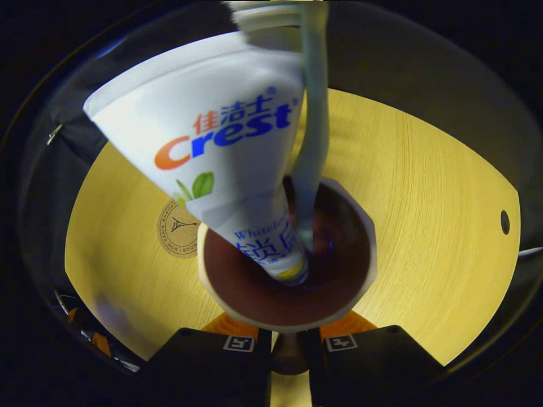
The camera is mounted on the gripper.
The round cork coaster at (x=177, y=228) sits 8.9 in from the camera.
The camera is separated from the spot at pixel (x=147, y=244) by 9.0 in.
The spot at pixel (x=140, y=219) appears at a camera distance of 9.6 in.
A straight line from the spot at pixel (x=388, y=294) to the spot at pixel (x=438, y=196) would be 6.8 in long.
Of the spot at pixel (x=388, y=294) and the spot at pixel (x=404, y=181), the one with the larger depth is the spot at pixel (x=404, y=181).
Measured from the camera, the spot at pixel (x=311, y=328) is 2.9 in away.
